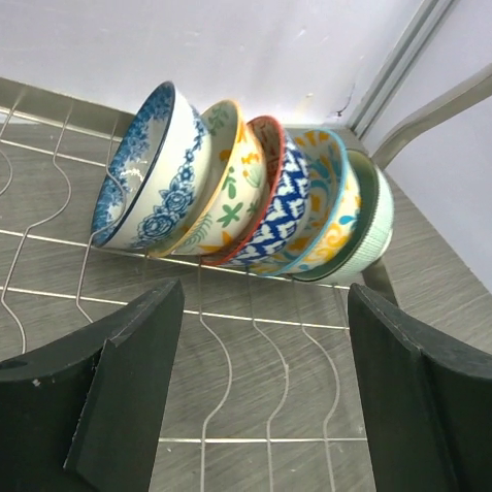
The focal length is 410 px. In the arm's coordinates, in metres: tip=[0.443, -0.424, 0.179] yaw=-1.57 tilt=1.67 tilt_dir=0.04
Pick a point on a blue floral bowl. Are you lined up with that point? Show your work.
Blue floral bowl: pixel (161, 161)
Going straight down, the gripper lands at: (164, 439)
Error right in the picture ≈ -0.050 m
Error up in the picture ≈ 0.095 m
Picture right, in the arm's axes = (cos(yaw), sin(yaw)) = (cos(-1.57), sin(-1.57)) = (0.001, -1.000)
Picture up, in the arm's axes = (-sin(yaw), cos(yaw)) = (1.000, 0.001)
Move = error right · picture right + error up · picture up = -0.050 · (0.001, -1.000) + 0.095 · (1.000, 0.001) = (0.095, 0.050) m
Target = tip + move = (0.443, -0.424) + (0.095, 0.050) = (0.538, -0.374) m
Distance to move = √(0.095² + 0.050²) = 0.107 m
Lined up (within 0.02 m)? 0.107 ≥ 0.02, so no
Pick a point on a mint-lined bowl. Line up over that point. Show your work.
Mint-lined bowl: pixel (367, 244)
Going straight down, the gripper lands at: (164, 439)
Error right in the picture ≈ 0.096 m
Error up in the picture ≈ 0.107 m
Picture right, in the arm's axes = (cos(yaw), sin(yaw)) = (cos(-1.57), sin(-1.57)) = (0.001, -1.000)
Picture up, in the arm's axes = (-sin(yaw), cos(yaw)) = (1.000, 0.001)
Move = error right · picture right + error up · picture up = 0.096 · (0.001, -1.000) + 0.107 · (1.000, 0.001) = (0.107, -0.096) m
Target = tip + move = (0.443, -0.424) + (0.107, -0.096) = (0.550, -0.520) m
Distance to move = √(0.107² + (-0.096)²) = 0.144 m
Lined up already (within 0.02 m)? 0.144 ≥ 0.02, so no
